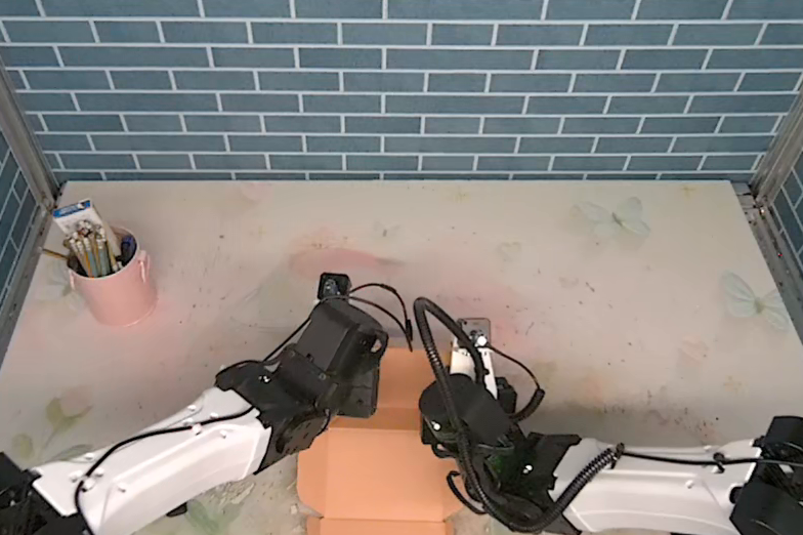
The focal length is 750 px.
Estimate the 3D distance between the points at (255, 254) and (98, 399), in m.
0.307
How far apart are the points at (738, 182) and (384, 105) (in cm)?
61.8
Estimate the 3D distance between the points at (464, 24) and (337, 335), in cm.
56.6
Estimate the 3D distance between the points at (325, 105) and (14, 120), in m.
0.467
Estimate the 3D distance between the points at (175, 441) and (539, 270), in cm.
71.3
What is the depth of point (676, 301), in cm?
110.1
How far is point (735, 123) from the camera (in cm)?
118.4
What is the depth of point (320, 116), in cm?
116.3
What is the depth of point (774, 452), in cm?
51.7
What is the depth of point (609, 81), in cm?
111.6
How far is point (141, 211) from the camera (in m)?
1.222
